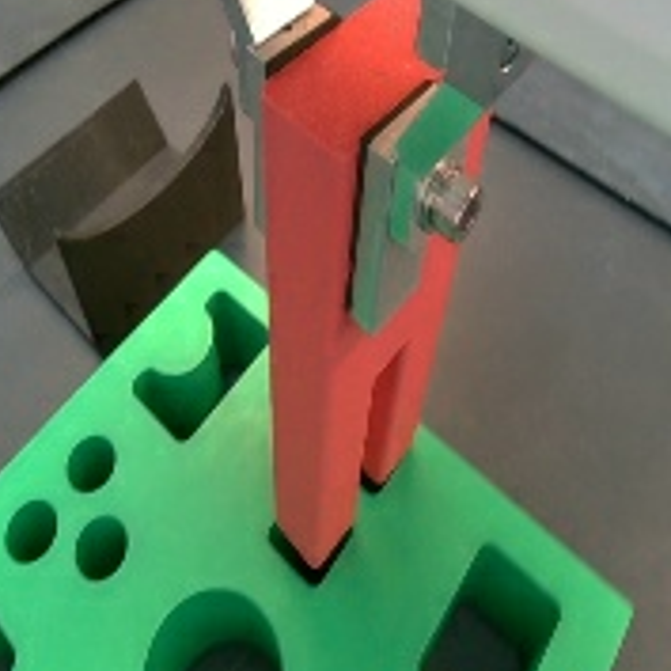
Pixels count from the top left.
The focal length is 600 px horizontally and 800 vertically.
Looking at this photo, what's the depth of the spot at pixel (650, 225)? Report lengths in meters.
0.393 meters
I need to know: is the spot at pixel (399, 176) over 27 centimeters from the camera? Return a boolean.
false
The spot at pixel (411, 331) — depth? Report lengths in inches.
7.4 inches
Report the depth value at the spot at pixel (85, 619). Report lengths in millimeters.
219 millimeters
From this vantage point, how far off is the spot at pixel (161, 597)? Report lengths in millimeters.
224 millimeters
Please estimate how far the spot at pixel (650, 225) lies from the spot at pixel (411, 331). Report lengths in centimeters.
27.6 centimeters
